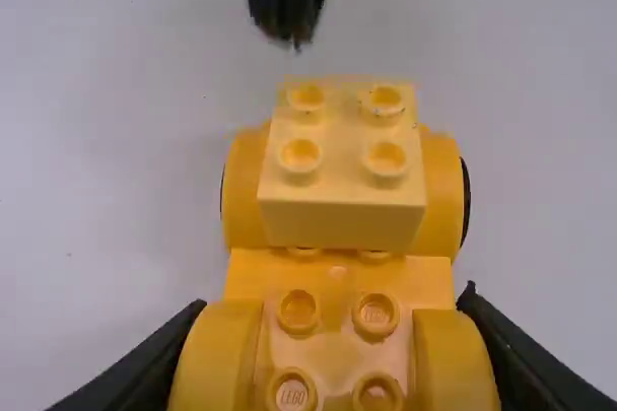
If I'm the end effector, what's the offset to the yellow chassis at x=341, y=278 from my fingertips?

Right by 0.1 cm / up by 1.5 cm / back by 0.3 cm.

